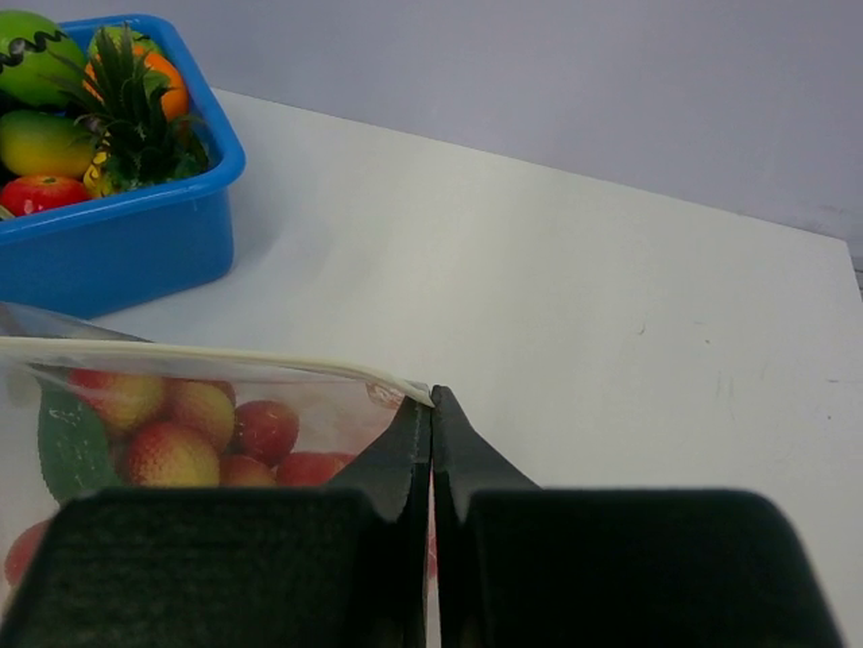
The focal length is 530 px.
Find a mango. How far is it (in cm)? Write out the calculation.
Location: (41, 142)
Endpoints: (44, 174), (48, 113)
Span in pixels = sqrt((48 - 44)**2 + (174 - 113)**2) = 61 px
True span ~ 5.5 cm
Depth = focal length * true span / span in pixels = 530 * 5.5 / 61 = 47.8 cm
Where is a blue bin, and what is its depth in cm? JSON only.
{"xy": [105, 255], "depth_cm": 39.4}
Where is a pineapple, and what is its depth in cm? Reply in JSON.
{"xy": [149, 149], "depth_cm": 38.7}
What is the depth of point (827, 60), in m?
0.47
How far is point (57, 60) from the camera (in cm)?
46.0
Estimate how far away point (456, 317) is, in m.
0.48
